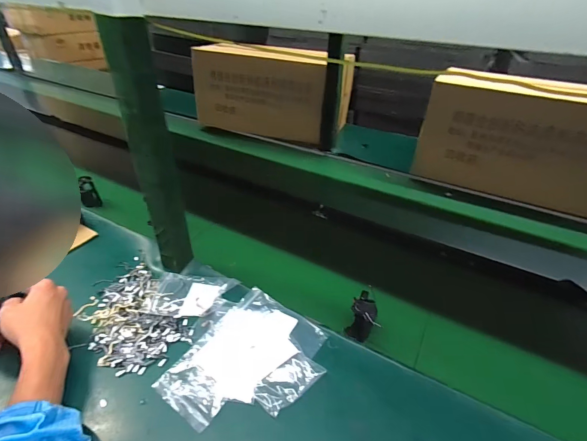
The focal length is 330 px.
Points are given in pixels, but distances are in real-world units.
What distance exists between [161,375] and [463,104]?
917 millimetres

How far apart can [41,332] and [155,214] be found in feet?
0.71

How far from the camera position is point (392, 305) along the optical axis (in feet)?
1.93

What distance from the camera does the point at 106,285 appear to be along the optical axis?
1.971 feet

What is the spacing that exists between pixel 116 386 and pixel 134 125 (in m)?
0.36

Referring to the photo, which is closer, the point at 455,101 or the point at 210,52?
the point at 455,101

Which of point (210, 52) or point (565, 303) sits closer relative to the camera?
point (565, 303)

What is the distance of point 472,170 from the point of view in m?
0.91

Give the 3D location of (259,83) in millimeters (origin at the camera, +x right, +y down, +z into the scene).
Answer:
(-116, -461, 1115)

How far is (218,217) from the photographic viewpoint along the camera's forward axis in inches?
31.70

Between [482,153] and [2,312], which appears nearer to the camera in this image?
[2,312]

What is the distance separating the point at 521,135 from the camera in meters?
0.84

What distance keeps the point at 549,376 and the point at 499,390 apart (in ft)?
0.27

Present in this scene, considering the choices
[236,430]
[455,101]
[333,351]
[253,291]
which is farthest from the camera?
[455,101]

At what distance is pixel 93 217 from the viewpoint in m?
0.73

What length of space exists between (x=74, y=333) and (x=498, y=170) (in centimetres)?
103.0

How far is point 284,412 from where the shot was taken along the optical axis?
0.41m

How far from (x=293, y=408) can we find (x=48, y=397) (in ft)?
0.96

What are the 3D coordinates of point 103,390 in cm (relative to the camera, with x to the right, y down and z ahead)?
(-25.9, 23.1, 43.6)

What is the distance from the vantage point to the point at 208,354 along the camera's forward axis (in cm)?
47.1

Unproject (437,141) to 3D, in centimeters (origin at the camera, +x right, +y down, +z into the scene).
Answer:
(40.3, -22.0, 91.8)

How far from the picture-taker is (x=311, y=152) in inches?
45.32

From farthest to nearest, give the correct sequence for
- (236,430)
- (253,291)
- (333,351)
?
(253,291), (333,351), (236,430)
